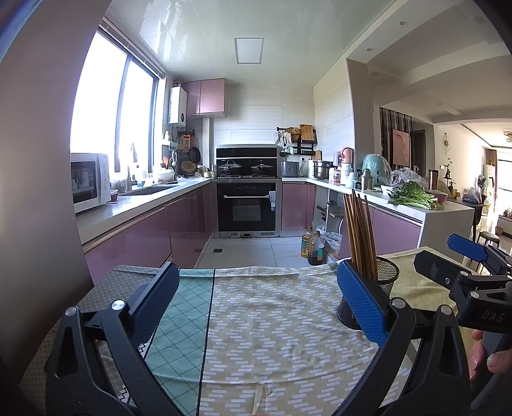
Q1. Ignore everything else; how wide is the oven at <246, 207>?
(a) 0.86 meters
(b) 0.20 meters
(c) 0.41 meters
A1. a

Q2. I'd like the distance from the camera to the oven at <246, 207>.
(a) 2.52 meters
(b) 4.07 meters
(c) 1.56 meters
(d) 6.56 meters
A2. a

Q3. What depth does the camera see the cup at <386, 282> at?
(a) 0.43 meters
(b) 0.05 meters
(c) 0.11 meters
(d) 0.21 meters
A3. d

